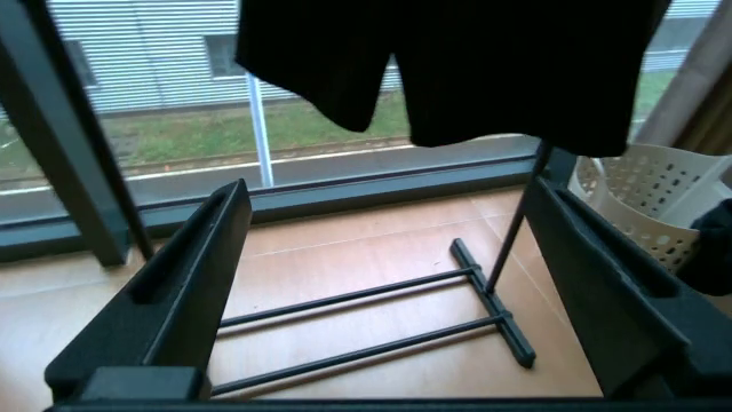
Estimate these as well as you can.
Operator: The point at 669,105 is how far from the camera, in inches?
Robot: 47.2 in
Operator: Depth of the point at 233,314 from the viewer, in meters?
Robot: 1.010 m
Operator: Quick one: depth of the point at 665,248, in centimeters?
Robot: 91.1 cm
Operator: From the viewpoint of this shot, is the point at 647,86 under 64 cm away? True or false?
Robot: false
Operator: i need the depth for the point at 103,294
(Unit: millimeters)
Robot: 1064 mm
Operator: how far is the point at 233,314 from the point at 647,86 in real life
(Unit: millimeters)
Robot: 1605 mm
